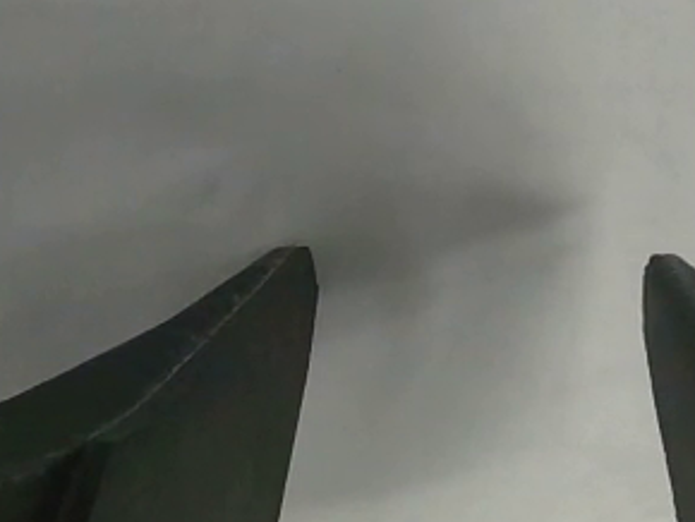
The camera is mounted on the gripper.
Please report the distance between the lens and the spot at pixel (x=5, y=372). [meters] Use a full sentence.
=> The camera is separated from the spot at pixel (x=5, y=372) by 0.149 m.
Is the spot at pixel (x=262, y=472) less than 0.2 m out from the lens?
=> yes
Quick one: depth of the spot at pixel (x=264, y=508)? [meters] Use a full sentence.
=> In this image, the depth of the spot at pixel (x=264, y=508) is roughly 0.130 m.
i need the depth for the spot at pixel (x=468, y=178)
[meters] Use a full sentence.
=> From where the picture was taken, the spot at pixel (x=468, y=178) is about 0.153 m away.
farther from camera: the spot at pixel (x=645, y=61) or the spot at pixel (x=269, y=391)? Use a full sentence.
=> As for the spot at pixel (x=645, y=61) and the spot at pixel (x=269, y=391), the farther away is the spot at pixel (x=645, y=61).
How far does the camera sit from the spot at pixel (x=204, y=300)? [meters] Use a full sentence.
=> Measured from the camera, the spot at pixel (x=204, y=300) is 0.123 m away.
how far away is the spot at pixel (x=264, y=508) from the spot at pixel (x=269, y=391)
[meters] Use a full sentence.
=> Between the spot at pixel (x=269, y=391) and the spot at pixel (x=264, y=508), the distance is 0.015 m.
